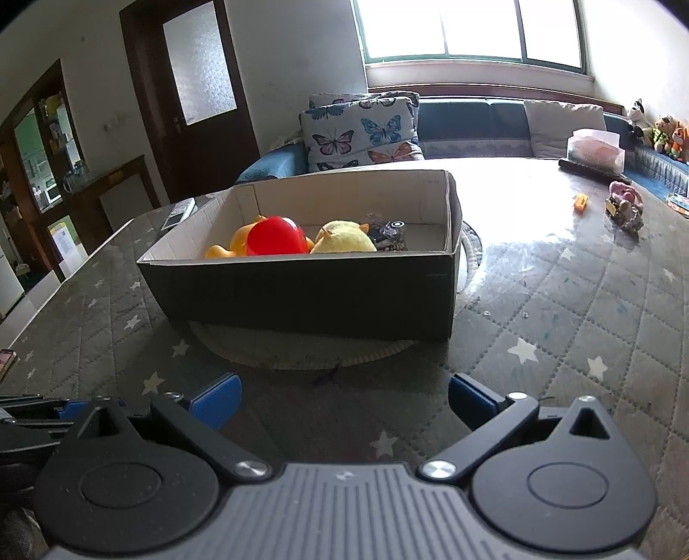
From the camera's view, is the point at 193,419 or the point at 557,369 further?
the point at 557,369

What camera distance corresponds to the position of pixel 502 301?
242 millimetres

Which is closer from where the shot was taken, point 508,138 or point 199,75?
point 508,138

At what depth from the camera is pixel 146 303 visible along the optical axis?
336 millimetres

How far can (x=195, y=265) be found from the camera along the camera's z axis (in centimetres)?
22.9

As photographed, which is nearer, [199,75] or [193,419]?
[193,419]

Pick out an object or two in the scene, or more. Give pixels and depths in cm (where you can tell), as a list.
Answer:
- tissue box (597, 149): 44.5 cm
- red ball (276, 236): 25.4 cm
- phone (5, 360)
- yellow plush toy (345, 237): 24.0 cm
- dark cardboard box (310, 293): 21.9 cm

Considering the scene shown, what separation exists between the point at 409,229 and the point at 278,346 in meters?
0.202

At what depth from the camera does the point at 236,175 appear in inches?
87.02

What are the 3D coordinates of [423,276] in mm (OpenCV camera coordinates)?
(48, -13, 190)

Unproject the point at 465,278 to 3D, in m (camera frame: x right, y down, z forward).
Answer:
(0.109, -0.017, 0.273)

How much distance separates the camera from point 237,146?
81.67 inches

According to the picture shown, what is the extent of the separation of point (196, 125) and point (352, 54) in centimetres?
129.8

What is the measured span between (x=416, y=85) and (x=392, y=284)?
2.223m

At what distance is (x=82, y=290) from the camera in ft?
1.372

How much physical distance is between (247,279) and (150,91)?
256.4cm

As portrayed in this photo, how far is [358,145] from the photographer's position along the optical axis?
151.5cm

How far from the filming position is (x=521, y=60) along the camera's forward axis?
1.824 metres
